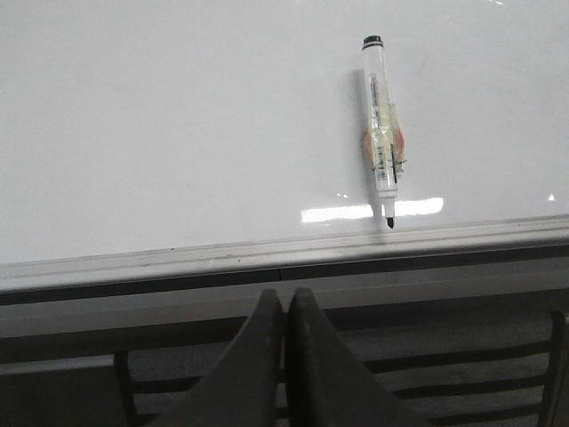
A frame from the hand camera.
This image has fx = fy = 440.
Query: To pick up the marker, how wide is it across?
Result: 1.8cm.
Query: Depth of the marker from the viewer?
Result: 30.7cm.
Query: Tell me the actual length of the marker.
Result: 13.7cm.
